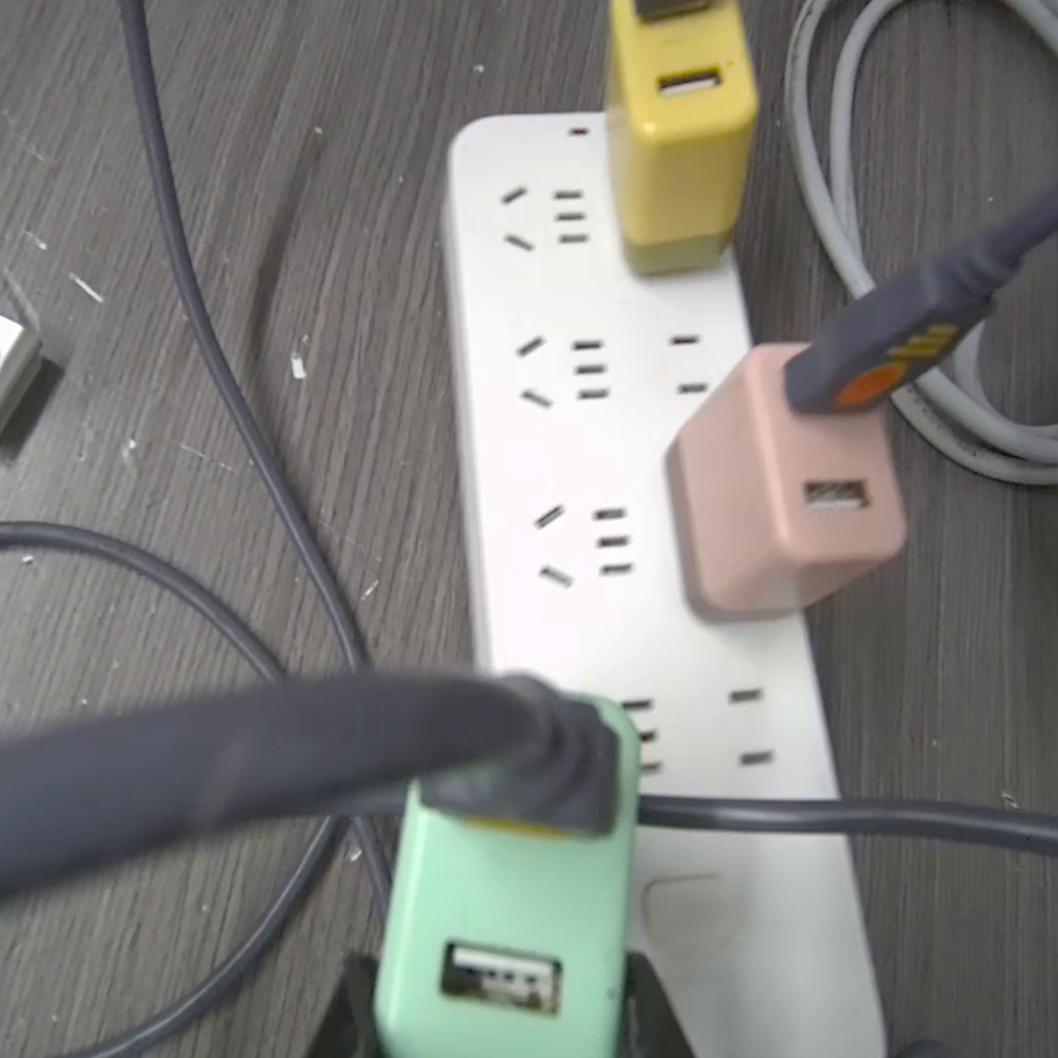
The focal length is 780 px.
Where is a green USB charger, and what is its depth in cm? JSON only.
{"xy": [508, 984], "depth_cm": 7.7}
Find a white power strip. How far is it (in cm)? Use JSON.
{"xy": [592, 350], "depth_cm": 19.4}
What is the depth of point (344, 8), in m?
0.245
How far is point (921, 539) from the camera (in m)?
0.245
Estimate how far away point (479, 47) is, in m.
0.252
